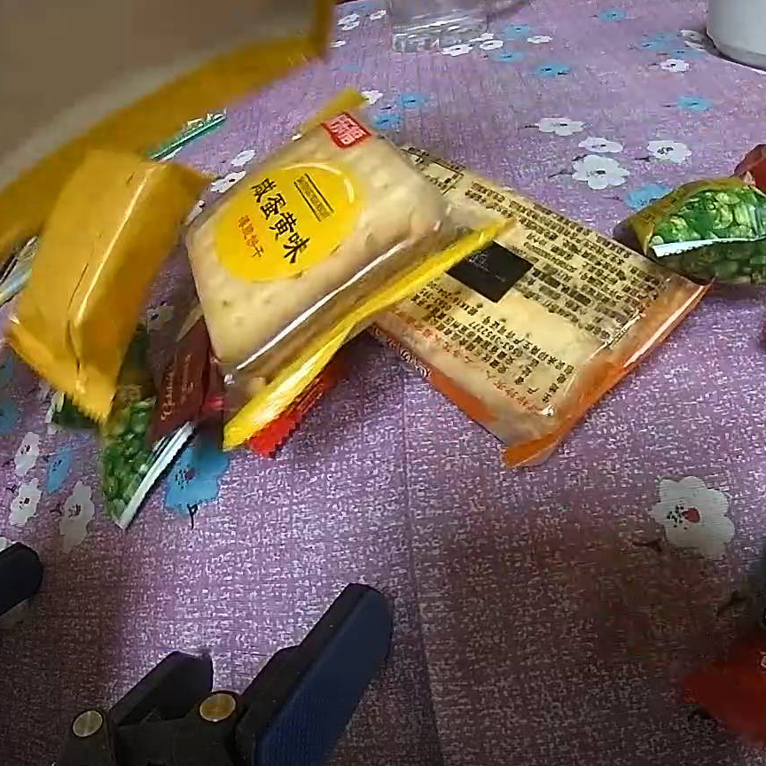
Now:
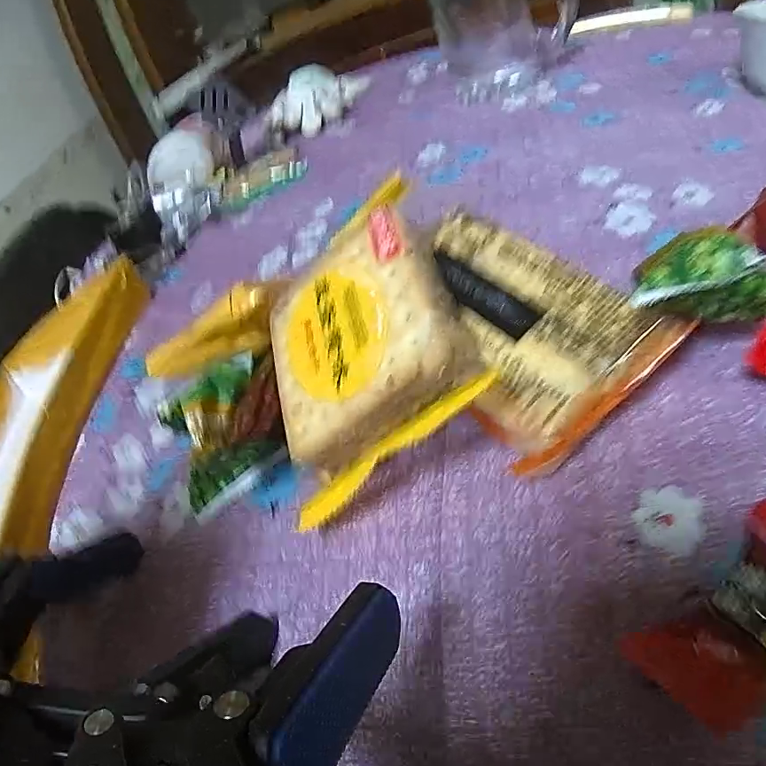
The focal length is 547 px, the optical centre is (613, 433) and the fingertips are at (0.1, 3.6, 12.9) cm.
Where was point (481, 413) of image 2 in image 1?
[454, 387]
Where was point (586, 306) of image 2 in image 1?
[580, 260]
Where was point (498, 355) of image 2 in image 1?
[476, 316]
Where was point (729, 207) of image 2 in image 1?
[709, 165]
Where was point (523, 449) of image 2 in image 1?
[513, 432]
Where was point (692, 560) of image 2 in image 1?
[725, 564]
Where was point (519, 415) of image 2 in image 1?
[511, 388]
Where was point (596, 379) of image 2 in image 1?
[604, 344]
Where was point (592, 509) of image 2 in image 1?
[601, 505]
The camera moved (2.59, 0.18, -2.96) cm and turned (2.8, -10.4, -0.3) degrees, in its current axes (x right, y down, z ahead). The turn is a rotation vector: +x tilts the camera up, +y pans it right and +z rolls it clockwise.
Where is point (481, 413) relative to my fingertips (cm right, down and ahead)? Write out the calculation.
In image 1: (454, 387)
Lens distortion: small
With the camera's turn undone = (454, 387) rotated by (-2.8, 10.4, 0.3) degrees = (558, 414)
Shift in x = 558 − 481 = 77 px
Pixels from centre = 558 − 613 = -55 px
Depth = (focal length × move right − pixels from centre × move ahead) / shift = (547 × 2.59 − (-55) × (-2.96)) / 77 = (1416.73 − 162.8) / 77 = 1253.93 / 77 = 16.3 cm
Right of the camera = (x − centre x) × depth / focal length = (481 − 613) × 16.3 / 547 = -3.9 cm
Down from the camera = (y − centre y) × depth / focal length = (413 − 433) × 16.3 / 547 = -0.6 cm
From the fingertips = (right, down, depth) − fingertips = (-3.9, -0.6, 16.3) − (0.1, 3.6, 12.9) = (-4.0, -4.2, 3.4) cm
Is that point where the fingertips would close? no
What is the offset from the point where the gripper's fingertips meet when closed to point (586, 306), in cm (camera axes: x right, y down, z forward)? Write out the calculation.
In image 1: (580, 260)
Lens distortion: small
With the camera's turn undone = (580, 260) rotated by (-2.8, 10.4, 0.3) degrees = (680, 288)
Shift in x = 680 − 586 = 94 px
Pixels from centre = 680 − 613 = 67 px
Depth = (focal length × move right − pixels from centre × move ahead) / shift = (547 × 2.59 − 67 × (-2.96)) / 94 = (1416.73 − (-198.32)) / 94 = 1615.05 / 94 = 17.2 cm
Right of the camera = (x − centre x) × depth / focal length = (586 − 613) × 17.2 / 547 = -0.8 cm
Down from the camera = (y − centre y) × depth / focal length = (306 − 433) × 17.2 / 547 = -4.0 cm
From the fingertips = (right, down, depth) − fingertips = (-0.8, -4.0, 17.2) − (0.1, 3.6, 12.9) = (-0.9, -7.6, 4.3) cm
Is that point where the fingertips would close? no
